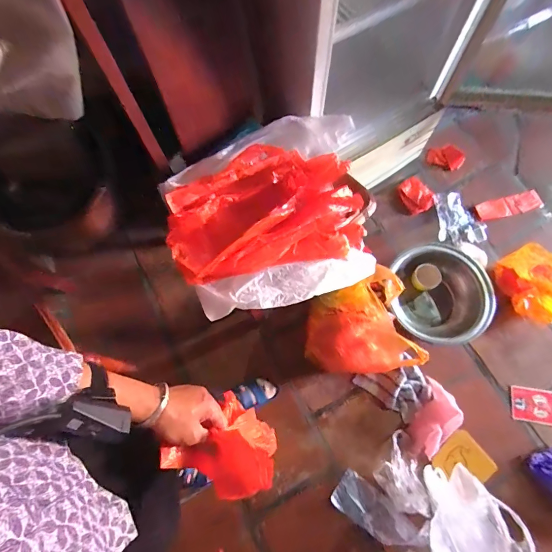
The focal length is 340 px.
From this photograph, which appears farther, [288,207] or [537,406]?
[537,406]

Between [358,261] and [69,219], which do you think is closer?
[358,261]

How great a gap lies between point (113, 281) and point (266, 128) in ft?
2.775

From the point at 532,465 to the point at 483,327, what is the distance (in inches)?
17.38

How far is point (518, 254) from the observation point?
1.222 m

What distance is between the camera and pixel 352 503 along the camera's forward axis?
104.3 centimetres

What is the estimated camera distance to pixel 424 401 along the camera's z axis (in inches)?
43.64

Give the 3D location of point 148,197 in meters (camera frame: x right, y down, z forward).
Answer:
(-0.459, -0.282, 1.228)

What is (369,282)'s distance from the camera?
112.1cm

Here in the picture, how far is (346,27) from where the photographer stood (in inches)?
31.57

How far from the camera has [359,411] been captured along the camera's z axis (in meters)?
1.160

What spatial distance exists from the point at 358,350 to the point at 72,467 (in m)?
0.841

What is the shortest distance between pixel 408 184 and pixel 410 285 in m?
0.451

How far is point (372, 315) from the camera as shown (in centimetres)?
108.1

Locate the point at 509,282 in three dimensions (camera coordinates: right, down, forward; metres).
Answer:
(0.814, 0.021, 1.191)

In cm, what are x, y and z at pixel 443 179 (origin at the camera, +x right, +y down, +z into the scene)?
(71.9, -41.3, 146.6)

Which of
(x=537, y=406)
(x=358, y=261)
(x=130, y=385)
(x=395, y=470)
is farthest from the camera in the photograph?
(x=537, y=406)

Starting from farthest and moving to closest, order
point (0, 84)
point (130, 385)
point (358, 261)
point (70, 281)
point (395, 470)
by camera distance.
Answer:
1. point (70, 281)
2. point (395, 470)
3. point (358, 261)
4. point (0, 84)
5. point (130, 385)

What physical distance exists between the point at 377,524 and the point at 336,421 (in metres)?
0.299

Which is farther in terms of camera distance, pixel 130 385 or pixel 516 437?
pixel 516 437

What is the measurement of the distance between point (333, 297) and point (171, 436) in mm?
812

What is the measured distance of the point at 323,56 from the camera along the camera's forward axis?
81.4cm

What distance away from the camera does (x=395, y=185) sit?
57.82 inches
